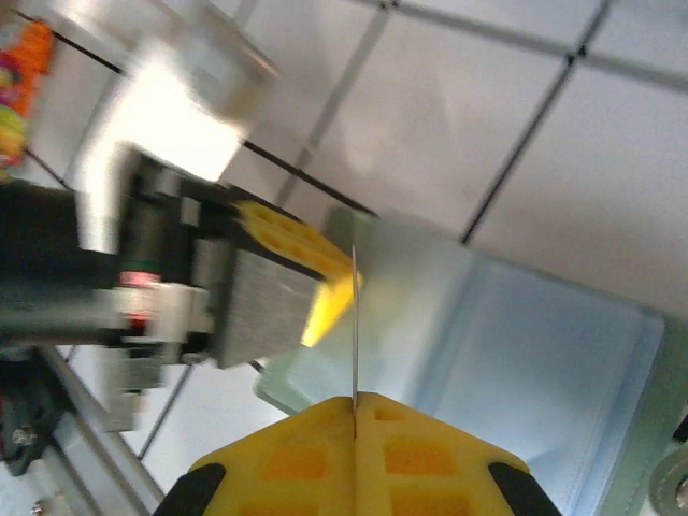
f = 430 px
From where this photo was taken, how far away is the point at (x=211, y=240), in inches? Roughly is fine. Around 6 inches.
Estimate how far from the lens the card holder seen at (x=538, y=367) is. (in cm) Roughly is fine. Around 16 centimetres.
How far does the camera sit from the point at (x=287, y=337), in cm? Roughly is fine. Around 17 centimetres.
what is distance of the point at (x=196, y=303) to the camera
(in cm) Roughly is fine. Around 15 centimetres.
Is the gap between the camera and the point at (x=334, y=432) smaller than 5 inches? Yes.
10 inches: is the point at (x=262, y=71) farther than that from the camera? No.
